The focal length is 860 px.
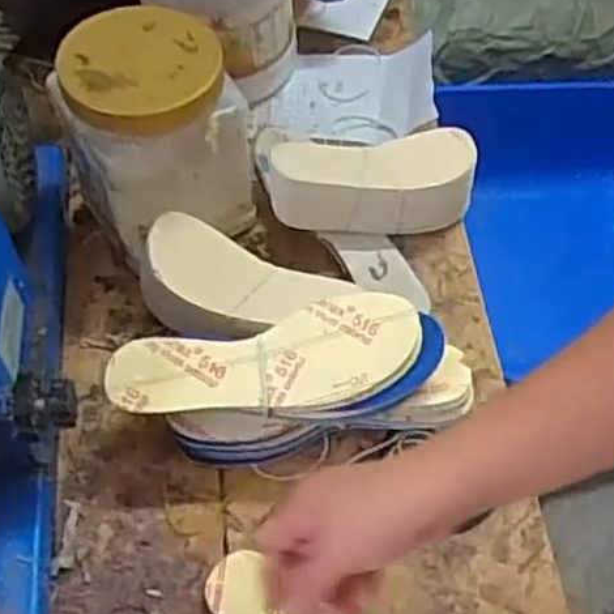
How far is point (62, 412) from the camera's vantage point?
551mm

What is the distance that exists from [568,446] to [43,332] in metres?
0.422

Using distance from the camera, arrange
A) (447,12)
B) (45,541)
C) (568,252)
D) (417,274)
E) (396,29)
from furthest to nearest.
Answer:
(568,252)
(447,12)
(396,29)
(417,274)
(45,541)

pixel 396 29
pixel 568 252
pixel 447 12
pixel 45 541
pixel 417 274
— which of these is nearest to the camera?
pixel 45 541

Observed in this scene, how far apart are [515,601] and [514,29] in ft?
3.476

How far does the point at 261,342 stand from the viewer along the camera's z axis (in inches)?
24.15

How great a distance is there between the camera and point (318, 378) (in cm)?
59.3

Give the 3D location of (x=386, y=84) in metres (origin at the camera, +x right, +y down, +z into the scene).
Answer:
(0.081, -0.226, 0.887)

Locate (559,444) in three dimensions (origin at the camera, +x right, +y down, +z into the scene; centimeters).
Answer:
(12.5, 6.8, 41.7)

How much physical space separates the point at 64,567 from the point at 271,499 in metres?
0.151

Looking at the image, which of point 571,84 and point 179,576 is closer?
point 179,576

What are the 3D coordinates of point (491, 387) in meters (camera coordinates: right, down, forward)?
(0.148, 0.064, 0.680)

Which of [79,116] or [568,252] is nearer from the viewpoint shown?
[79,116]

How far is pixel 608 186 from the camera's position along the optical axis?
1560mm

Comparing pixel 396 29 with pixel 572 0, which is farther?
pixel 572 0

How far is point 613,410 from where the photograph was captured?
0.405 m

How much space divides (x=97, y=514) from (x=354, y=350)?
0.737 ft

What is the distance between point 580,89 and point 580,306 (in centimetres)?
38.0

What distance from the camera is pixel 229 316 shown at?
0.664 metres

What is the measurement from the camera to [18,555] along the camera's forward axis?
575 mm

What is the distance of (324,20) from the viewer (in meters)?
0.909

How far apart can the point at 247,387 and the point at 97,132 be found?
0.216 meters

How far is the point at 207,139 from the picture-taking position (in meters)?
0.659
